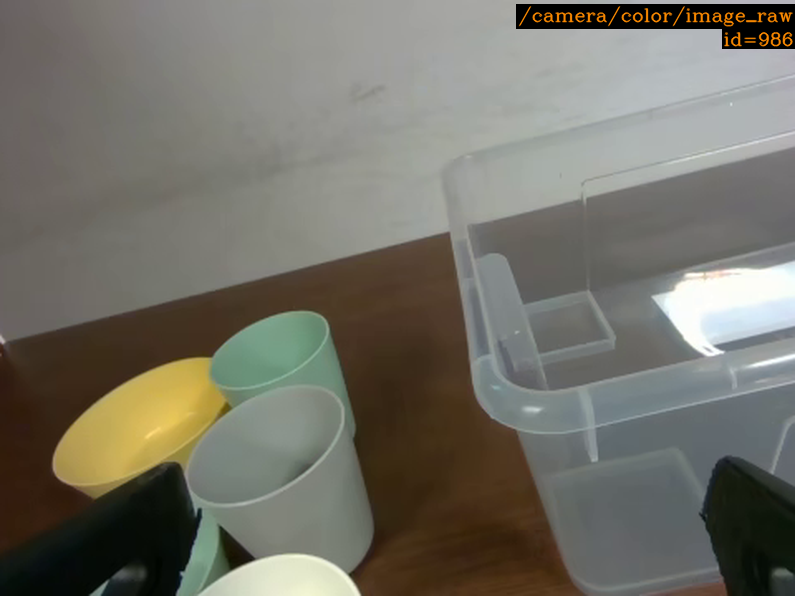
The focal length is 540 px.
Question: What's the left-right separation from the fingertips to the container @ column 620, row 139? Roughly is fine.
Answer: 115 mm to the right.

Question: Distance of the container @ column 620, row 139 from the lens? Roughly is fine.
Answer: Looks like 376 mm.

